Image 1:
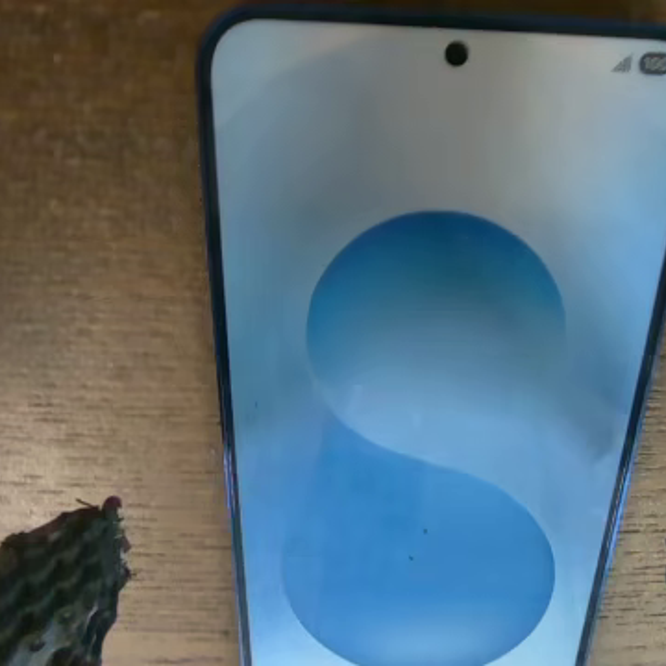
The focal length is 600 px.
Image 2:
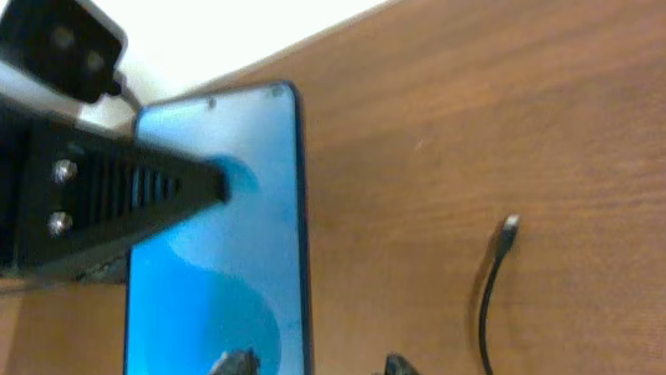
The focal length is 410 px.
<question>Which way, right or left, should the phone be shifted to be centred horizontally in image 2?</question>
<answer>right</answer>
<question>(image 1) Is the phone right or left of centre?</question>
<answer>right</answer>
